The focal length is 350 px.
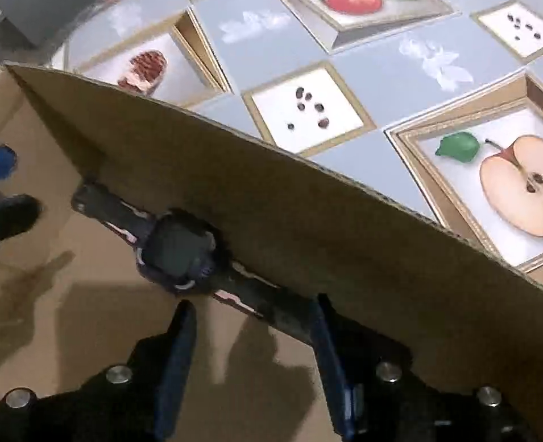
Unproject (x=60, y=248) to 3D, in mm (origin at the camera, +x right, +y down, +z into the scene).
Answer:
(-148, 19, 215)

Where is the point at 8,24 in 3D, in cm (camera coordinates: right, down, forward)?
(-153.3, -117.7, 138.9)

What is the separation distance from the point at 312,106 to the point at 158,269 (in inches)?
5.53

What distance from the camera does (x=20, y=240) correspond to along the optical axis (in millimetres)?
189

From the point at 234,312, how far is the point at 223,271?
2.3 centimetres

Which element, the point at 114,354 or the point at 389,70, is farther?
the point at 389,70

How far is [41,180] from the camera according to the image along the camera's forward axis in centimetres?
19.0

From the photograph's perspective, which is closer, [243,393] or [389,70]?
[243,393]

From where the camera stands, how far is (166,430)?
0.068 metres

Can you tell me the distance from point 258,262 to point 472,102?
0.576 ft

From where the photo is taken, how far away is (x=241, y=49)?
0.250 metres

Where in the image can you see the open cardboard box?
[311, 217]

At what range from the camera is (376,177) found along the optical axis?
19.8 cm

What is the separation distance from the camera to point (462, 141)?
0.632 feet

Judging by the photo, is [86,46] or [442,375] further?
[86,46]

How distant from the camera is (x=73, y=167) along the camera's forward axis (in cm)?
21.0

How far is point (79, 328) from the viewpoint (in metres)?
0.192

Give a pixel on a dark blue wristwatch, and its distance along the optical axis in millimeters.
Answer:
(178, 254), 181 millimeters

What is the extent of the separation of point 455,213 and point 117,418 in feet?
0.617
